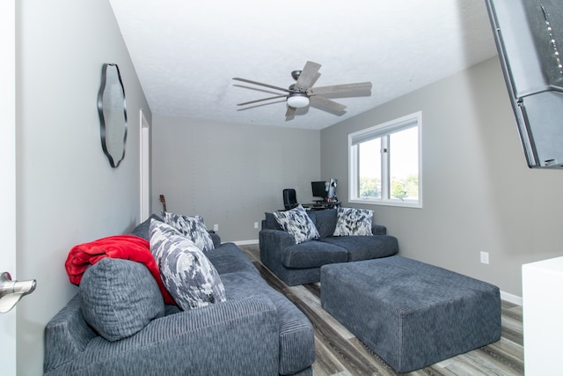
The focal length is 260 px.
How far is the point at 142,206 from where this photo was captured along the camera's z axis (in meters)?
3.50

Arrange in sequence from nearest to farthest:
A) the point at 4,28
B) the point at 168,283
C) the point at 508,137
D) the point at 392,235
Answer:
the point at 4,28, the point at 168,283, the point at 508,137, the point at 392,235

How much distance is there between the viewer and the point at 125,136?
2230 millimetres

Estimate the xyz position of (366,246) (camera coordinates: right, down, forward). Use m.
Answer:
(1.07, 0.74, 3.29)

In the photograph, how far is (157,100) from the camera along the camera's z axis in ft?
12.7

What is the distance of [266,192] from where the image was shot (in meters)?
5.36

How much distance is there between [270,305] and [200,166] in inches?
162

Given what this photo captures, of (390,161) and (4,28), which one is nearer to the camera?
(4,28)

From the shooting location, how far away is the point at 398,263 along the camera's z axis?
2268 millimetres

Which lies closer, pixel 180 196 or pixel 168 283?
pixel 168 283

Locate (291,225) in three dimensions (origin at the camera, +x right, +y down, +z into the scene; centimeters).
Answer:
(13, 50, 344)

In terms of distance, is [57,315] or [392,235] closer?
[57,315]

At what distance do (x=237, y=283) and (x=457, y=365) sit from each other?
144 centimetres

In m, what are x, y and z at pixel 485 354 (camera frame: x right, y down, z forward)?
(1.30, 1.06, 1.68)

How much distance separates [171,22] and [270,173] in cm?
355

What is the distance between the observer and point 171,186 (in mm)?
4660

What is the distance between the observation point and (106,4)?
1.76 metres

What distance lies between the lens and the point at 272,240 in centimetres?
329

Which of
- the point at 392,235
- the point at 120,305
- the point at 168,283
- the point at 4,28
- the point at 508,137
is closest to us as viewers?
the point at 4,28

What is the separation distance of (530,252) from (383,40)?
234 centimetres

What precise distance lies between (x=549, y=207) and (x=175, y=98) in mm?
4374

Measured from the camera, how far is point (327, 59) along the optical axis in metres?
2.64

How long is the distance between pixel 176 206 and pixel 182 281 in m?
3.82
